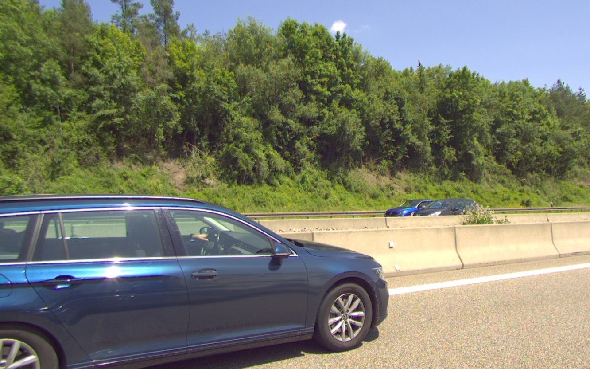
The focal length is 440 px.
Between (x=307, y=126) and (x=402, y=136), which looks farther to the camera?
(x=402, y=136)

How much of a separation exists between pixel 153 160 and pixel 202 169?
3.86 m

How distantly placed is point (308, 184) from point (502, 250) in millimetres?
29776

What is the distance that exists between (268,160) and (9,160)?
759 inches

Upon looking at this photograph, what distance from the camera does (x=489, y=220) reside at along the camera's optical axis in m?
11.8

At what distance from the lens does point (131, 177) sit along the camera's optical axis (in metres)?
31.5

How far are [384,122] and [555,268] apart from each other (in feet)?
132

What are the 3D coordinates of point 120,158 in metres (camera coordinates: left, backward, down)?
(13.60, -33.91, -1.90)

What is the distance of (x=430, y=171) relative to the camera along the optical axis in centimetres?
5151

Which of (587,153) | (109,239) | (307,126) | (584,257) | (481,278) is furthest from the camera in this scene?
(587,153)

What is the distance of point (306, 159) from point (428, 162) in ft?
56.8

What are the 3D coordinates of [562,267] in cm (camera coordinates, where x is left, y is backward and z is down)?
(-534, -869, 160)

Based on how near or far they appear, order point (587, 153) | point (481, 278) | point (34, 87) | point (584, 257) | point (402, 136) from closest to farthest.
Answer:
point (481, 278) < point (584, 257) < point (34, 87) < point (402, 136) < point (587, 153)

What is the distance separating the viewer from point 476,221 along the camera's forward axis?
36.8ft

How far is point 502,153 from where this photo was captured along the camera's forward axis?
195ft

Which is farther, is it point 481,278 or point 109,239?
point 481,278

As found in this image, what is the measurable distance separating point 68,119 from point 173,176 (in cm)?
829

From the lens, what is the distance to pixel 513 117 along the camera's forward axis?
5665cm

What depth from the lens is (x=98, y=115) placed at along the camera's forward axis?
32.8 metres

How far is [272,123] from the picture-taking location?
128 feet

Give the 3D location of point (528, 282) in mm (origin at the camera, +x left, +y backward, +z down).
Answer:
(-3941, -7349, 1585)

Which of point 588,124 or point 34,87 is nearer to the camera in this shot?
point 34,87

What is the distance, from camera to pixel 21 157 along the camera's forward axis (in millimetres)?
28807
